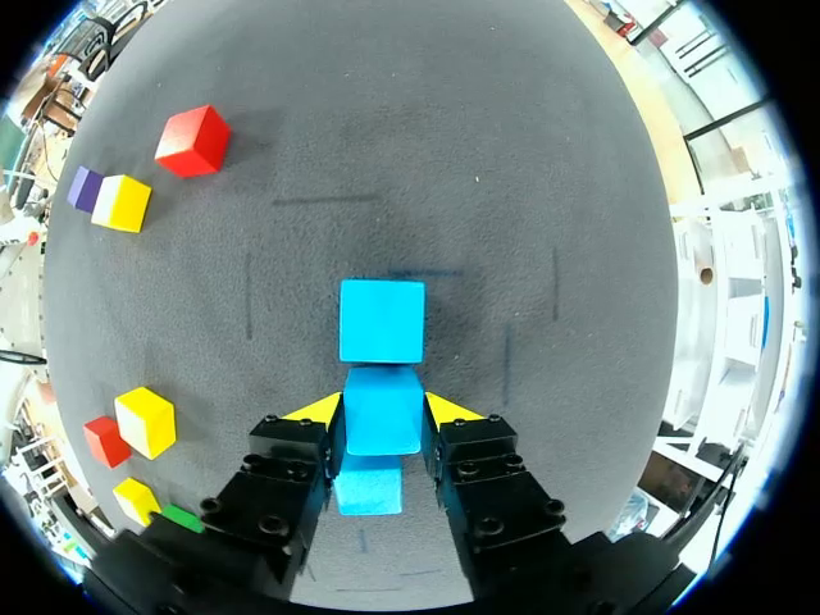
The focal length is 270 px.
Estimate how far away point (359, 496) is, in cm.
9.6
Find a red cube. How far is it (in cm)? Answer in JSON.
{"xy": [192, 147], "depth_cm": 8.9}
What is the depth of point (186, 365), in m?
0.12
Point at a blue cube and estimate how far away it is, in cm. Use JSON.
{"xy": [379, 310], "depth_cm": 9.6}
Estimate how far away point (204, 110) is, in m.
0.09
